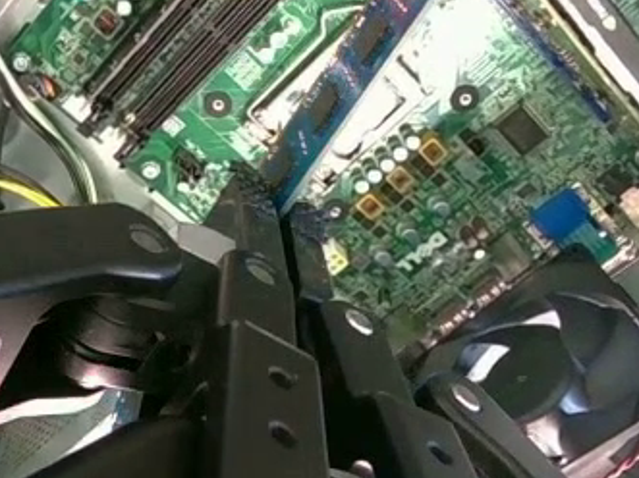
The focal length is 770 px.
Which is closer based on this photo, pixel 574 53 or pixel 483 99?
pixel 574 53

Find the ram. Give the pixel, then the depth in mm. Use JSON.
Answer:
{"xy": [381, 35], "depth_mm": 166}

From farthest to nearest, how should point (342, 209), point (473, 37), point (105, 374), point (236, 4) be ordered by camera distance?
point (342, 209) → point (473, 37) → point (236, 4) → point (105, 374)

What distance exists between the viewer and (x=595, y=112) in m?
0.352

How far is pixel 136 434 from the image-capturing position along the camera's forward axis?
3.15 inches

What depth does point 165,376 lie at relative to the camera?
0.358ft

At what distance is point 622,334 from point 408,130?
0.402ft

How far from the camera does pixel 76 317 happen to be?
105mm

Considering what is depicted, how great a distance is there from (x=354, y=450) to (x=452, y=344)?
246mm

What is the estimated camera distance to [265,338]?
0.098m

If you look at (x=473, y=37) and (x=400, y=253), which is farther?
(x=400, y=253)

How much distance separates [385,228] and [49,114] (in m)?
0.163

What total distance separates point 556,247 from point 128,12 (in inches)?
8.60

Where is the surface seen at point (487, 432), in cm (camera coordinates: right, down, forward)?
(2.4, 2.8, 11.2)

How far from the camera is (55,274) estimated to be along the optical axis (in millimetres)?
93

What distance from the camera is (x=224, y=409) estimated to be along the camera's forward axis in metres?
0.081

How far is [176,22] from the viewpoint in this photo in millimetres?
305

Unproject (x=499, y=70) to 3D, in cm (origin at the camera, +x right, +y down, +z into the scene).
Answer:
(7.4, -7.0, 33.9)
